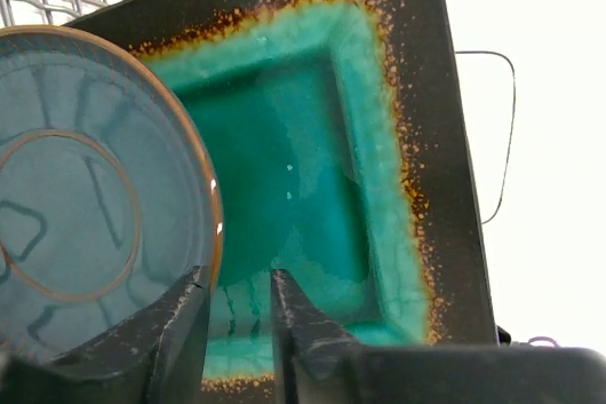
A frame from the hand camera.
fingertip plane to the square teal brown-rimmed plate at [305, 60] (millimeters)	88
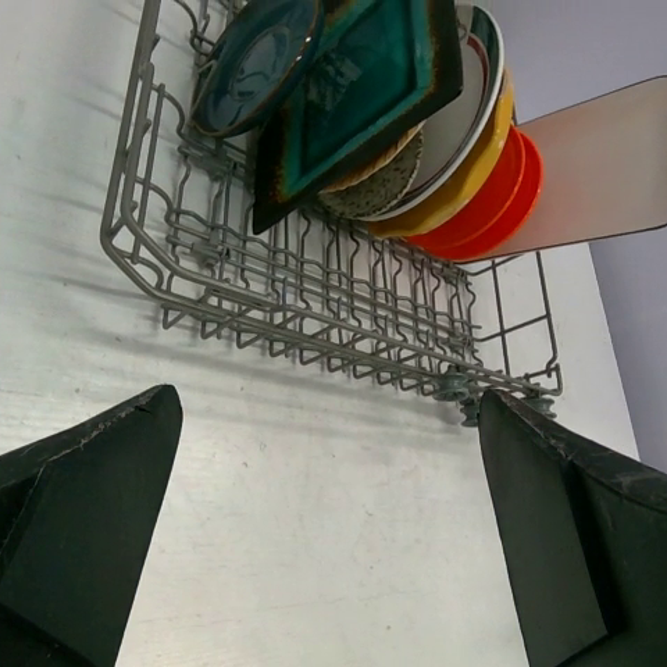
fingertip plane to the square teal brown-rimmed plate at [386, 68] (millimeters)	315
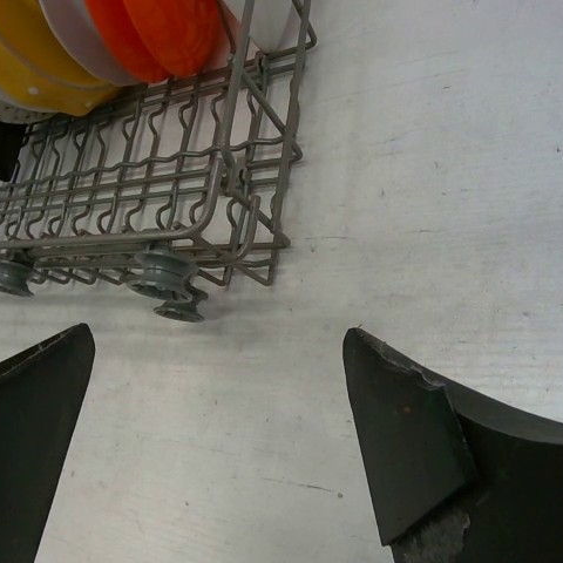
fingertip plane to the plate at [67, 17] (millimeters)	241
